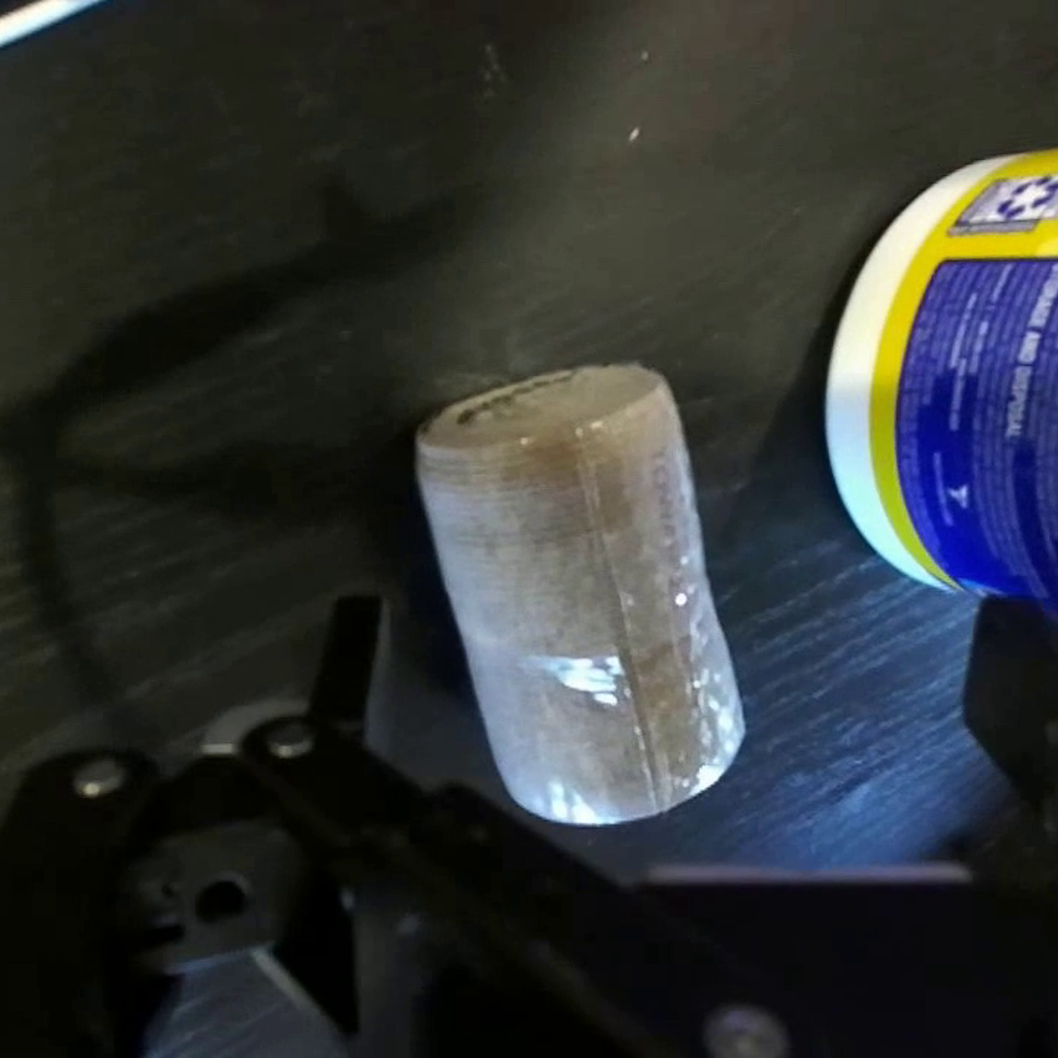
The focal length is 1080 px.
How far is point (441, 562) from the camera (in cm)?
20.8
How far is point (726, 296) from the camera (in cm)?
24.3
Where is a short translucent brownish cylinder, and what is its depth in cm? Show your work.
Position in the image: (582, 604)
Edges: (531, 378), (638, 819)
Size in the image = √((638 - 531)² + (819 - 378)²) = 454 px
Physical size ≈ 8.7 cm
Depth = focal length · physical size / size in the image = 1080 · 8.7 / 454 = 20.7 cm
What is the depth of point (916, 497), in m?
0.237
